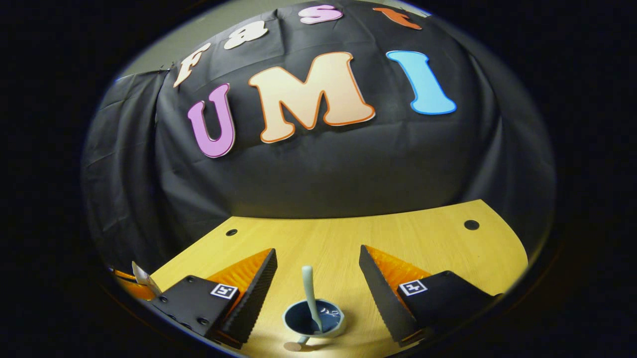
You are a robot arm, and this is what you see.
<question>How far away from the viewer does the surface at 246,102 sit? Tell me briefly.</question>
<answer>18.2 inches.</answer>
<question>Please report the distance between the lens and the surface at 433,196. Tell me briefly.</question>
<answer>Roughly 17.4 inches from the viewpoint.</answer>
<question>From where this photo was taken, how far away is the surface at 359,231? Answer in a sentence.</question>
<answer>I'd estimate 17.7 inches.</answer>
